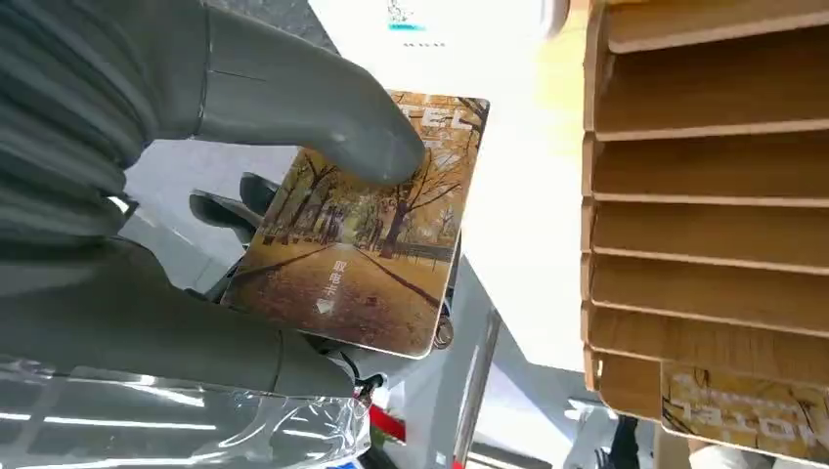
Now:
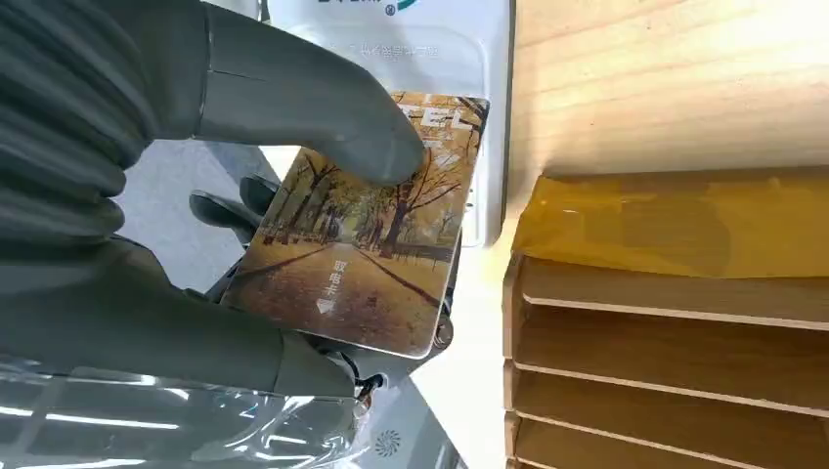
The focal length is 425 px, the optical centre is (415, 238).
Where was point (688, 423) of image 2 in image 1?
[772, 170]
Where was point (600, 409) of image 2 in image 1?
[671, 174]
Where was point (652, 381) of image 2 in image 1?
[736, 122]
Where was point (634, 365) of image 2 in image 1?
[715, 112]
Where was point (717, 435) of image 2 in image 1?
[805, 174]
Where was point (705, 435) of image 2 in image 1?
[791, 176]
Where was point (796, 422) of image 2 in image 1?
out of view
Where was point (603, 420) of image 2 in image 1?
[675, 181]
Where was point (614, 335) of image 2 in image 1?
[689, 91]
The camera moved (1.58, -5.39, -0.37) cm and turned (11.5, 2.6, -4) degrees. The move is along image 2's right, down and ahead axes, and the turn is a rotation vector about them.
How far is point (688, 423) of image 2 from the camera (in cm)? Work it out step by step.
In image 1: (772, 170)
Lens distortion: small
Corrected for the turn = (772, 170) rotated by (-11.5, -2.6, 4) degrees = (739, 280)
Shift in y = 280 - 423 = -143 px
Pixels from centre = 280 - 238 = 42 px
Depth = (focal length * move down - pixels from centre * move ahead) / shift = (425 * (-5.39) - 42 * (-0.37)) / (-143) = (-2290.75 - (-15.54)) / (-143) = -2275.21 / (-143) = 15.9 cm
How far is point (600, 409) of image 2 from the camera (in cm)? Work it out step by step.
In image 1: (671, 174)
Lens distortion: small
Corrected for the turn = (671, 174) rotated by (-11.5, -2.6, 4) degrees = (645, 277)
Shift in y = 277 - 409 = -132 px
Pixels from centre = 277 - 238 = 39 px
Depth = (focal length * move down - pixels from centre * move ahead) / shift = (425 * (-5.39) - 39 * (-0.37)) / (-132) = (-2290.75 - (-14.43)) / (-132) = -2276.32 / (-132) = 17.2 cm
